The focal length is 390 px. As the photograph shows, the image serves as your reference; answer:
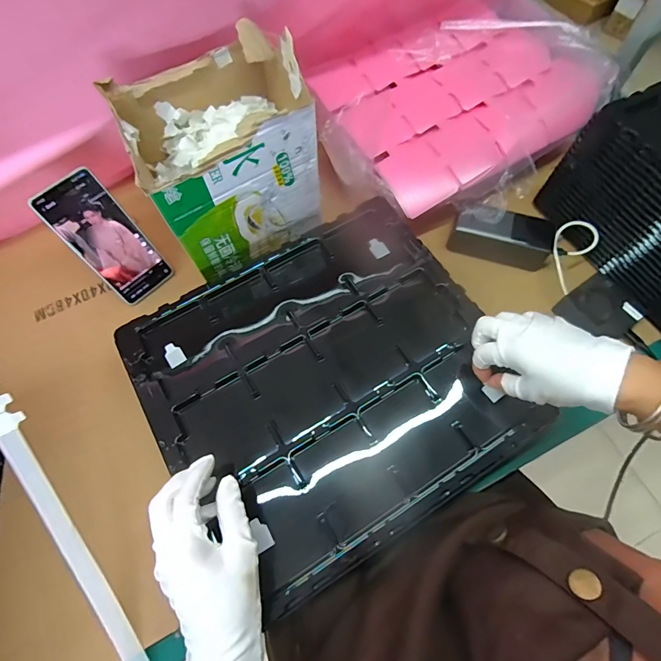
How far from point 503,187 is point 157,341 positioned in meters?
0.48

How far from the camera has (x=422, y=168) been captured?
0.52m

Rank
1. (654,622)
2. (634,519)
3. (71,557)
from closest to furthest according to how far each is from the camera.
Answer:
(654,622) < (71,557) < (634,519)

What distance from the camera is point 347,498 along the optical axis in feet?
1.25

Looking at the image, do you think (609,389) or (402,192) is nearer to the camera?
(609,389)

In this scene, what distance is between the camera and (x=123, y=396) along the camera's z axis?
509mm

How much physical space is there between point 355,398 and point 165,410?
0.20m

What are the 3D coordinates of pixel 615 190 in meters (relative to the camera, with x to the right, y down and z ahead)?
(0.355, -0.175, 0.484)

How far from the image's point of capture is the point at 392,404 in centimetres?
41.4

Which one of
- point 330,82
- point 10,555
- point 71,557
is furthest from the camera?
point 330,82

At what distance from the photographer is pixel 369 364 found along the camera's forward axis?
0.44 m

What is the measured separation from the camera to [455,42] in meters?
0.60

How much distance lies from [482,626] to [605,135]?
526 millimetres

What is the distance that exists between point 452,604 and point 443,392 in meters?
0.19

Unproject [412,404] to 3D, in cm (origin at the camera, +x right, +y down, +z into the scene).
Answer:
(8.7, 7.9, 41.4)

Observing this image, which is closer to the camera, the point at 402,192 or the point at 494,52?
the point at 402,192

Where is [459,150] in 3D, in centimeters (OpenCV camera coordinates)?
(17.1, -23.9, 51.6)

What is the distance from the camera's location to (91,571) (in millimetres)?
375

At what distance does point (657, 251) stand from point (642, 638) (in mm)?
442

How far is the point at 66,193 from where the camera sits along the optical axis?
0.46 m

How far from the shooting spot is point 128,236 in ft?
1.67

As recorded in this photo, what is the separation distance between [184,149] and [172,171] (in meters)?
0.03

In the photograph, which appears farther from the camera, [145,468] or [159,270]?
[159,270]
